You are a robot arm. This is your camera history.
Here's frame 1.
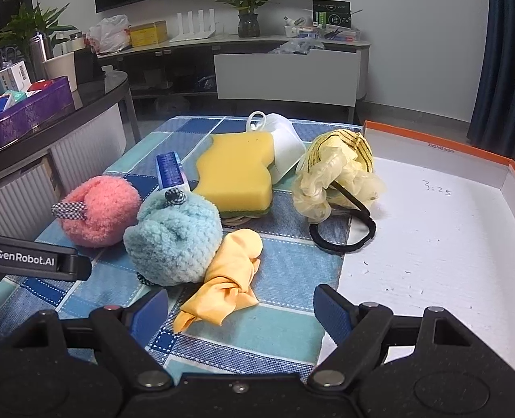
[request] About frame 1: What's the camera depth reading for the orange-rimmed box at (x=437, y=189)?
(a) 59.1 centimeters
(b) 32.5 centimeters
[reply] (b)
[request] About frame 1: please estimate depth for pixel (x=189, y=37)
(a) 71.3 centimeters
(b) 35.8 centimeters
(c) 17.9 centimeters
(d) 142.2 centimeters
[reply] (d)
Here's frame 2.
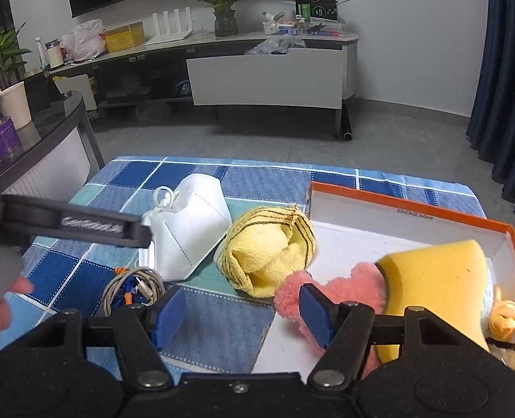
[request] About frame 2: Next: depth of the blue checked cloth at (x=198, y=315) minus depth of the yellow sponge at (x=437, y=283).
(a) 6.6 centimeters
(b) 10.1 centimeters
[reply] (b)
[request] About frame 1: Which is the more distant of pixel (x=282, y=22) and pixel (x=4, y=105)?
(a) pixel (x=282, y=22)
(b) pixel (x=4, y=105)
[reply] (a)
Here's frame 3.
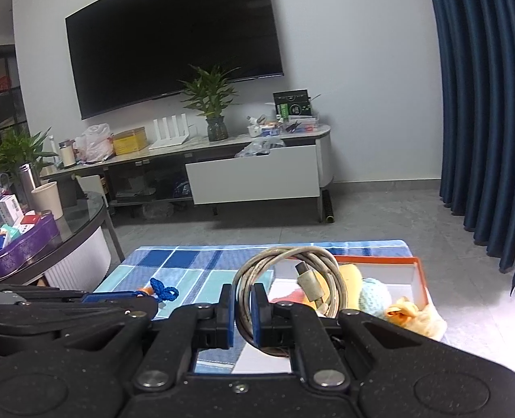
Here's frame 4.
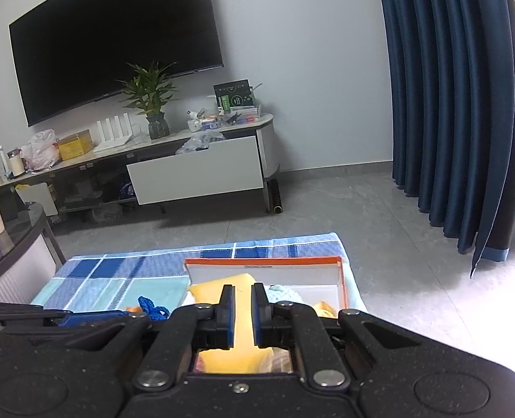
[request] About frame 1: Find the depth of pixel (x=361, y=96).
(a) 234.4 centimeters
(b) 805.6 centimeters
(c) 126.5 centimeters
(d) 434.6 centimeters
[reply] (c)
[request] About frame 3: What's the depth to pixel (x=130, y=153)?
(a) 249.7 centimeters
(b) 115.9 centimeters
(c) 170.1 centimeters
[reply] (c)
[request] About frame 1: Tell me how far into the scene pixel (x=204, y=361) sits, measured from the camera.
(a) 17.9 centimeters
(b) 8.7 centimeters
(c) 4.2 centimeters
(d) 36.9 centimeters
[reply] (a)
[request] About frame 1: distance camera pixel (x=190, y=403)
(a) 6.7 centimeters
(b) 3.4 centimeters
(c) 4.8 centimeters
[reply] (c)
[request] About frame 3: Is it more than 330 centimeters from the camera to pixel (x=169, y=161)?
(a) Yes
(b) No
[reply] (b)
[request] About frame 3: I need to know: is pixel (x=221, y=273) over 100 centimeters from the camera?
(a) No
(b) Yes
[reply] (a)
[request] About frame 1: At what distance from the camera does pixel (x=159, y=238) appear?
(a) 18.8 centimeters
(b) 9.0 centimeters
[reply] (a)
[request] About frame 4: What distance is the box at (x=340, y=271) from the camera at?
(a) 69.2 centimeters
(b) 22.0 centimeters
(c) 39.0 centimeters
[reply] (c)
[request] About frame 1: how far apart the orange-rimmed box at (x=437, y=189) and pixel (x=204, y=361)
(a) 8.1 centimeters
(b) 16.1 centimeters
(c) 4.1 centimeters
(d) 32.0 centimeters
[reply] (d)
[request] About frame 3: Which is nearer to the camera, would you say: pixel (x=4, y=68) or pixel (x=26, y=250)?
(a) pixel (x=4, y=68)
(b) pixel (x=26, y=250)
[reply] (b)
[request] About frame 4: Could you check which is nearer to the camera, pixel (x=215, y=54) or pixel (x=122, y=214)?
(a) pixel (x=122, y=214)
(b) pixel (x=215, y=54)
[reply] (b)
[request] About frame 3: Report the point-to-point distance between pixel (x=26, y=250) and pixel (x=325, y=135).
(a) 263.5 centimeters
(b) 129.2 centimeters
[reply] (b)
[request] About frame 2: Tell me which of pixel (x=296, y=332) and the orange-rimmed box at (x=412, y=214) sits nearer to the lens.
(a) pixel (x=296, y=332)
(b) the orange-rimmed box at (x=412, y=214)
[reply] (a)
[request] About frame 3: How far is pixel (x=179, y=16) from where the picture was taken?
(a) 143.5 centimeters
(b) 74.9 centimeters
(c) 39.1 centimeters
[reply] (a)
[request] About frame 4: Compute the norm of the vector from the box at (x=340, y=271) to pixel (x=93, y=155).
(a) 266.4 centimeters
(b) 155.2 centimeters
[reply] (b)
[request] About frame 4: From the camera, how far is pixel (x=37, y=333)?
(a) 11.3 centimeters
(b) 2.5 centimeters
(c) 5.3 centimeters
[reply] (a)
